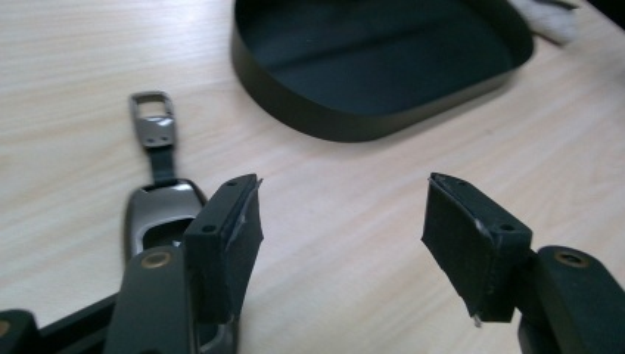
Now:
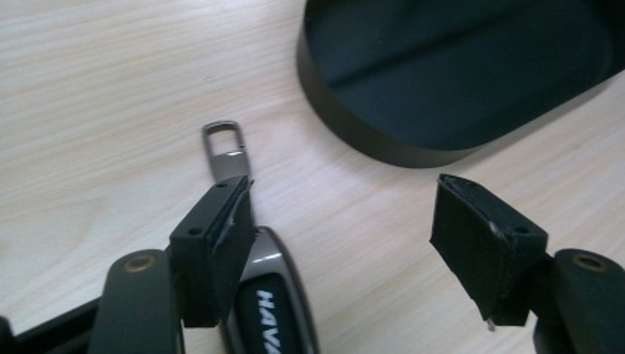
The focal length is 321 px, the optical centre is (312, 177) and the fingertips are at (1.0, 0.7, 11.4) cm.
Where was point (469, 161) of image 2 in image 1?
[394, 139]
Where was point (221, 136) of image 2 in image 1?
[149, 106]
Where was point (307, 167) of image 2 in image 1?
[236, 136]
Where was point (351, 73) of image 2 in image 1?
[283, 63]
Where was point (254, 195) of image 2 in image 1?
[182, 159]
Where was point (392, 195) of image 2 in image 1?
[320, 164]
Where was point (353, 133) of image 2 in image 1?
[287, 110]
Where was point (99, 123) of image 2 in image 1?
[17, 88]
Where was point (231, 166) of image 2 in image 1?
[157, 134]
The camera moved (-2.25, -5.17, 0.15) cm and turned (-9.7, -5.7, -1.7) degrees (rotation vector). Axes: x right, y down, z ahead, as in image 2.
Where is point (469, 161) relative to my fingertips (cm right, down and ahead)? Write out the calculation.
Match in image 1: (394, 139)
Lens distortion: small
Without the rotation = (394, 139) rotated by (9.7, 5.7, 1.7) degrees = (435, 83)
Shift in y = 83 − 161 = -78 px
Pixels from centre = 83 − 177 = -94 px
Depth = (focal length × move down − pixels from centre × move ahead) ÷ shift = (321 × (-5.17) − (-94) × 0.15) ÷ (-78) = (-1659.57 − (-14.1)) ÷ (-78) = -1645.47 ÷ (-78) = 21.1 cm
Right of the camera = (x − centre x) × depth ÷ focal length = (469 − 312) × 21.1 ÷ 321 = 10.3 cm
Down from the camera = (y − centre y) × depth ÷ focal length = (161 − 177) × 21.1 ÷ 321 = -1.1 cm
Offset = (right, down, depth) − fingertips = (10.3, -1.1, 21.1) − (1.0, 0.7, 11.4) = (9.3, -1.8, 9.7) cm
Would closing now pinch that exact spot? no
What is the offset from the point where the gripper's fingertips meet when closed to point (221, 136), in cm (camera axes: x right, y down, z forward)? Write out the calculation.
Match in image 1: (149, 106)
Lens distortion: small
Without the rotation = (149, 106) rotated by (9.7, 5.7, 1.7) degrees = (183, 46)
Shift in y = 46 − 136 = -90 px
Pixels from centre = 46 − 177 = -131 px
Depth = (focal length × move down − pixels from centre × move ahead) ÷ shift = (321 × (-5.17) − (-131) × 0.15) ÷ (-90) = (-1659.57 − (-19.65)) ÷ (-90) = -1639.92 ÷ (-90) = 18.2 cm
Right of the camera = (x − centre x) × depth ÷ focal length = (221 − 312) × 18.2 ÷ 321 = -5.2 cm
Down from the camera = (y − centre y) × depth ÷ focal length = (136 − 177) × 18.2 ÷ 321 = -2.3 cm
Offset = (right, down, depth) − fingertips = (-5.2, -2.3, 18.2) − (1.0, 0.7, 11.4) = (-6.2, -3.0, 6.8) cm
Would closing now pinch that exact spot? no
